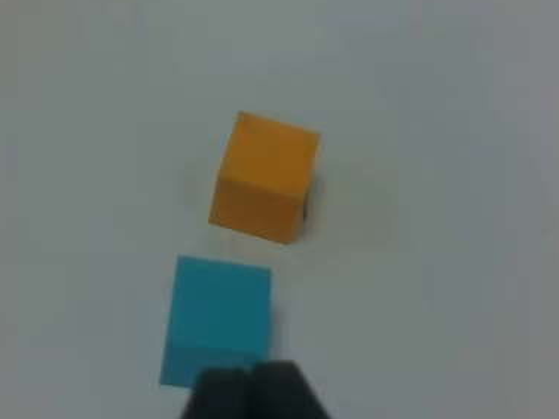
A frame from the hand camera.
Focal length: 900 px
From the lens, the surface at (70,89) is about 46.1cm away.
Looking through the camera, the surface at (384,253) is about 43.7cm away.
The depth of the surface at (60,94) is 45.8cm.
The surface at (402,239) lies at roughly 44.4cm from the camera.
Measured in 3D, the distance from the surface at (60,94) to the surface at (326,314) is 17.7cm.
The surface at (216,57) has a depth from the camera of 49.4cm.
Between the surface at (323,86) and the surface at (326,314), the one that comes first in depth is the surface at (326,314).
